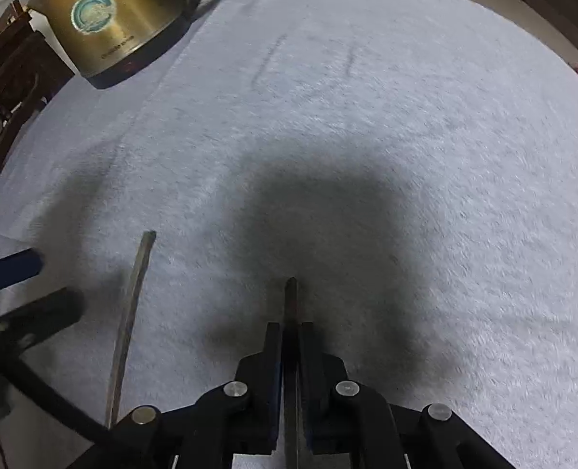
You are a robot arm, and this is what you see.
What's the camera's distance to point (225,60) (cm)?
22.8 cm

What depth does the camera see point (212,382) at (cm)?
12.5 cm

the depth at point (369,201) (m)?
0.144 m

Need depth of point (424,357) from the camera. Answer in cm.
11.0 cm

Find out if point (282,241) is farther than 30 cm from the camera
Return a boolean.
False

